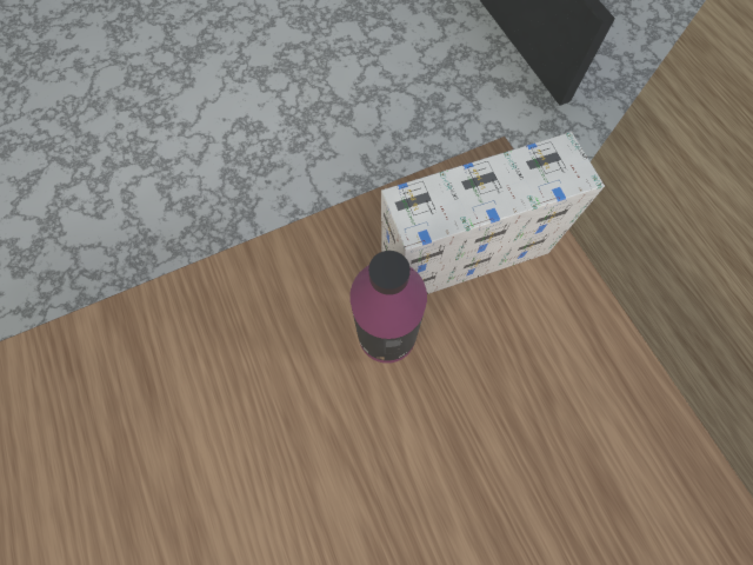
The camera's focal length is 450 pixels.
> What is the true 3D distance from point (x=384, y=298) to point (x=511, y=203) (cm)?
14.7 cm
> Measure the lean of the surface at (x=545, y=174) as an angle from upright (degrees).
90°
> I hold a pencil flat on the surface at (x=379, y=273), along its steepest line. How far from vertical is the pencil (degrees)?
90°
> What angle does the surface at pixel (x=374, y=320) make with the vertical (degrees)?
27°
